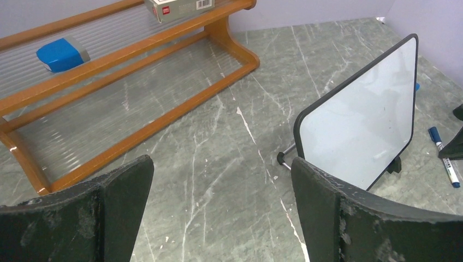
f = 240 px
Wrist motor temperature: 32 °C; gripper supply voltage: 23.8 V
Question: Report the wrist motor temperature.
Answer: The wrist motor temperature is 32 °C.

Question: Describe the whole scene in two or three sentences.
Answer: A grey marbled surface holds a brown wooden frame on the left, with a small blue object inside it and a box near the top. On the right, a small white board with a black edge stands tilted, with a blue-and-white marker lying beyond it. Dark gripper fingers reach in from the bottom of the view.

Question: Left or right of the claw is the blue eraser block near (61, 53)? Use a full sentence.
Answer: With respect to the fingers, the blue eraser block near (61, 53) is located on the left.

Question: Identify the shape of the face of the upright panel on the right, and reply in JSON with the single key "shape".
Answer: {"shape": "rectangle with rounded corners"}

Question: How far is it, along the gripper's heading, from the fingertips to the blue eraser block near (61, 53)? Use a full sentence.
Answer: The fingertips would draw level with the blue eraser block near (61, 53) after a forward move of 19.5 cm.

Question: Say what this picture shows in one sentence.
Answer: The picture shows a robot gripper's view of a grey marbled surface with a wooden frame, a small white board, a blue object, a box and a marker.

